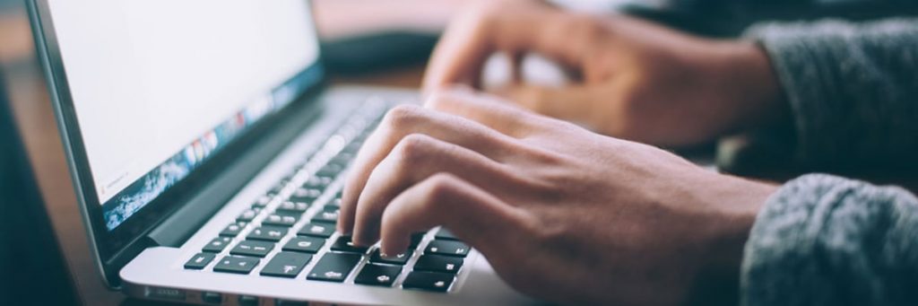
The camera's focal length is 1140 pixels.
measured depth of the laptop hinge at (x=229, y=180): 21.4 inches
